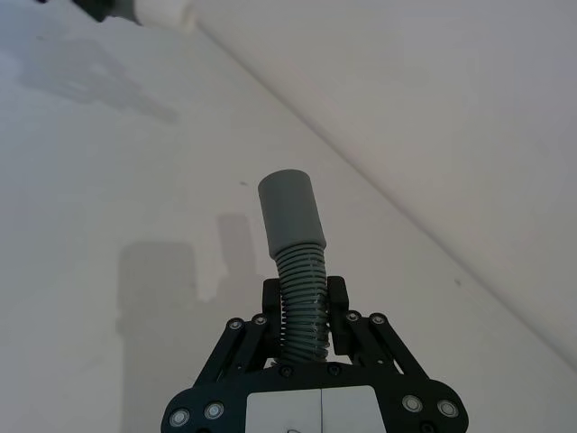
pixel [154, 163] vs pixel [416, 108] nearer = pixel [154, 163]
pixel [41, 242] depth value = 10 inches
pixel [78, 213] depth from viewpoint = 11 inches
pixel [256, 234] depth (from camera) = 13 inches
